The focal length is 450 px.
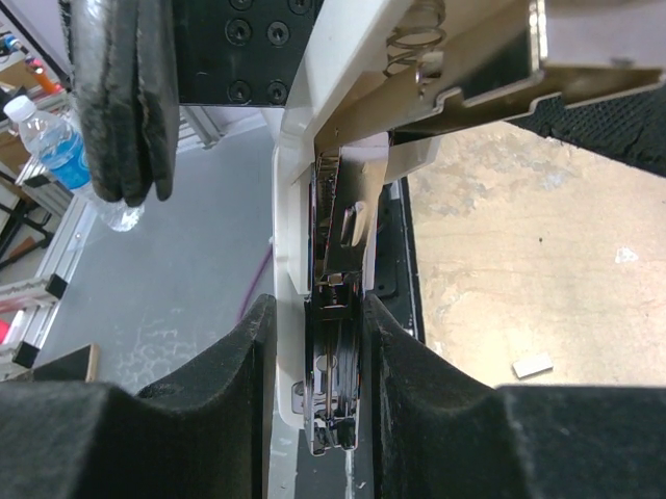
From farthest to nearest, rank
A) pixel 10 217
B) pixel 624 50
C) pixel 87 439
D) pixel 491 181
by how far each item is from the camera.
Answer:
pixel 10 217 > pixel 491 181 > pixel 624 50 > pixel 87 439

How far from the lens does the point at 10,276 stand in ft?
7.949

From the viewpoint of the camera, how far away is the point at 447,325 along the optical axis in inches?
16.27

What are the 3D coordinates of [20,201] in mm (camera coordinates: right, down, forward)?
(-1911, -295, 2704)

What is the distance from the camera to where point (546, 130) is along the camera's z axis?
0.355 ft

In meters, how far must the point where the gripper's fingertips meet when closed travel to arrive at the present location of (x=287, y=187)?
0.046

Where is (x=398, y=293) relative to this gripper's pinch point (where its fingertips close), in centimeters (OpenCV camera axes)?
(6.8, 2.6, 29.9)

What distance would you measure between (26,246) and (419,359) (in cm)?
297.9

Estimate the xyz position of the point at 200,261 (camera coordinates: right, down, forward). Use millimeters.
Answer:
(-173, 16, 584)

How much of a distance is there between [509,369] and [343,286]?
295 mm

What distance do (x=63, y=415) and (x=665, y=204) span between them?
490 millimetres

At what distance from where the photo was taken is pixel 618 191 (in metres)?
0.428

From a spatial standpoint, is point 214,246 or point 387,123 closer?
point 387,123

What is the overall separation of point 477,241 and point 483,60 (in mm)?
403

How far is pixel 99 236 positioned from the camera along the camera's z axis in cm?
71.1

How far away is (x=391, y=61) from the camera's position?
0.271ft

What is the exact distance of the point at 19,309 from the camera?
66.3cm

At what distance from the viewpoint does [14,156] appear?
93.97 inches

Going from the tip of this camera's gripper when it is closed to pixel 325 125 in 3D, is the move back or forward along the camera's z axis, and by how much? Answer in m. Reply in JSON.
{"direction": "back", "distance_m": 0.044}

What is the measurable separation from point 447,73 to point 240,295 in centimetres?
46.9

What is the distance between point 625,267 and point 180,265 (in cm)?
49.6

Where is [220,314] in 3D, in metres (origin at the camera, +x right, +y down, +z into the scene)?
(-0.130, 0.075, 0.516)

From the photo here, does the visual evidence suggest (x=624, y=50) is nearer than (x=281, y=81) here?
Yes

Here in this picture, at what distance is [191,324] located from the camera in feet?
1.719

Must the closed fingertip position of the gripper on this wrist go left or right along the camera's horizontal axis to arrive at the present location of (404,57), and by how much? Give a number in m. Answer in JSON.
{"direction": "right", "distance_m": 0.017}

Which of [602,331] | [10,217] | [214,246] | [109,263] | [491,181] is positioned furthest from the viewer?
[10,217]

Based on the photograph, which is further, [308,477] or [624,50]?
[308,477]
